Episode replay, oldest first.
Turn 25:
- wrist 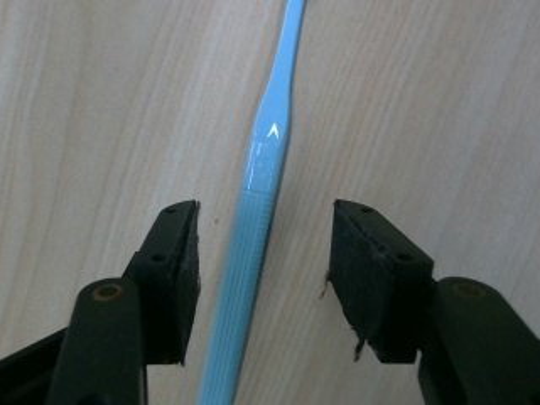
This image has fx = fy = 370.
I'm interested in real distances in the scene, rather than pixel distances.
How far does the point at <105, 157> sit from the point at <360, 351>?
Somewhere around 119 mm.
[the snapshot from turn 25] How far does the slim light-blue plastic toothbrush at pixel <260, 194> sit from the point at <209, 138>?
It comes to 28 mm.
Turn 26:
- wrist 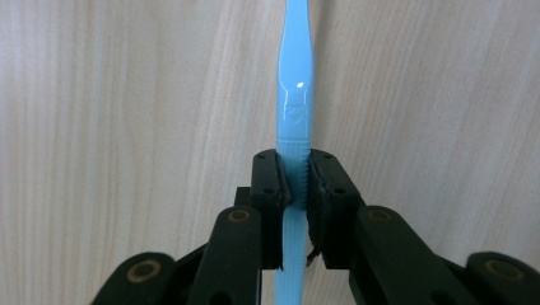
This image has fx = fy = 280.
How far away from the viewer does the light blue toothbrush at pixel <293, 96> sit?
It's 76 mm away.
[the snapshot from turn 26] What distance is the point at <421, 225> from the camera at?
I'd estimate 135 mm.
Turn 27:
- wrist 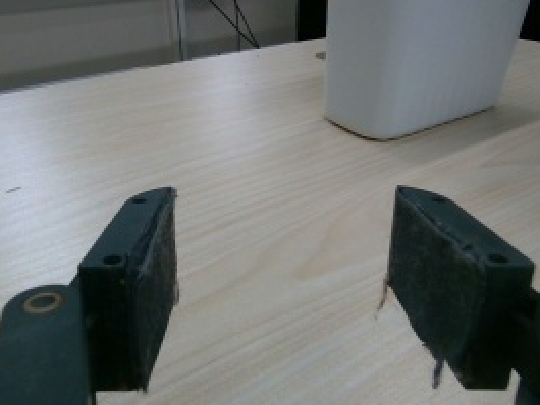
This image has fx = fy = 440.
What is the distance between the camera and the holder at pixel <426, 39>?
The holder at pixel <426, 39> sits about 276 mm away.
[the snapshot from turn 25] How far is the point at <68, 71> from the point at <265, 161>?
About 85 mm, straight-line.
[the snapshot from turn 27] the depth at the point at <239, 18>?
Somewhere near 1600 mm.
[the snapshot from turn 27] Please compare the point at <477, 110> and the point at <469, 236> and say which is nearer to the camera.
The point at <469, 236> is closest.
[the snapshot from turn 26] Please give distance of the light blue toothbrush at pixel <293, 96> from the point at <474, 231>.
About 121 mm apart.
